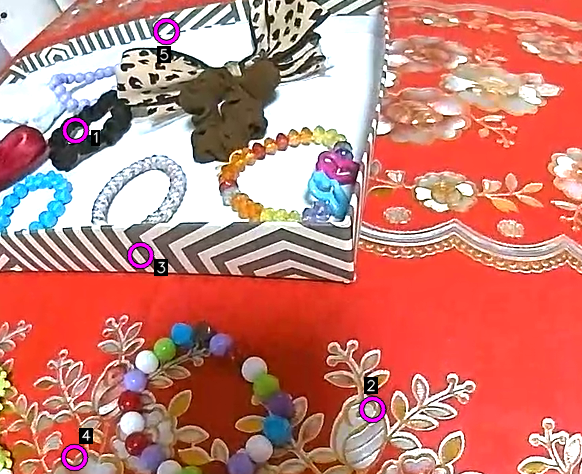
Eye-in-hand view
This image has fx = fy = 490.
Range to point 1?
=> 331 millimetres
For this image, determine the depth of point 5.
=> 362 millimetres
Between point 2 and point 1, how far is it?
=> 288 millimetres
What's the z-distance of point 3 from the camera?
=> 210 millimetres
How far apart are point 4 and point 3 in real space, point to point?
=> 92 millimetres
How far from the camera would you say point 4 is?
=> 171 millimetres
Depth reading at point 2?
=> 164 millimetres
